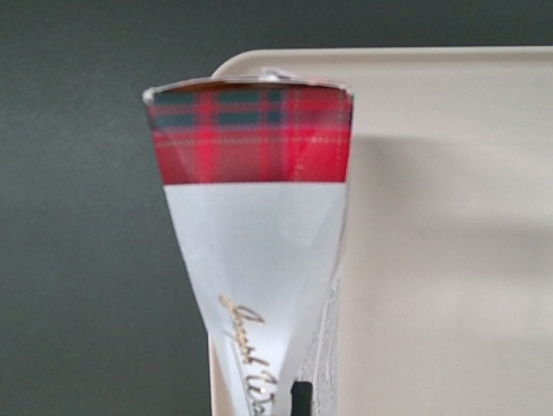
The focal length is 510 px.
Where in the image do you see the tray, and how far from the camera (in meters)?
(523, 289), 0.274 meters

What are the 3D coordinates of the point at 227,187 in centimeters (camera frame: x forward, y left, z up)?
(12.2, 1.1, 0.5)

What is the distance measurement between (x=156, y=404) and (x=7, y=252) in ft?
0.408

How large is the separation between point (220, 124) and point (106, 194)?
19.4cm

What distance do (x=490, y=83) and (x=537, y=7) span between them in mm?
45

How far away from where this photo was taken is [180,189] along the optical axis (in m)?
0.125

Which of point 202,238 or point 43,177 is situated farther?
point 43,177

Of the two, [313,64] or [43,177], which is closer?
[313,64]

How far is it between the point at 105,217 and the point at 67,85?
7.4 cm

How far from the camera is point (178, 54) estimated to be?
28.5 cm

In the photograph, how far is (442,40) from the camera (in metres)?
0.269

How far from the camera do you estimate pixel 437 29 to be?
0.268m

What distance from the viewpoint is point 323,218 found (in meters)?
0.123

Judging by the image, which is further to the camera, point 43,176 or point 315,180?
point 43,176

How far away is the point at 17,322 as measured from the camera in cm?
30.9

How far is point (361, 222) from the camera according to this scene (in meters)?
0.281

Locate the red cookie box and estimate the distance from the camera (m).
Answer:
[254, 215], 0.122 m

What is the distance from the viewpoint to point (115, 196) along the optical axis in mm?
296

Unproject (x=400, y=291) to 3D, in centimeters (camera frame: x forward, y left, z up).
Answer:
(28.2, -7.0, -4.8)
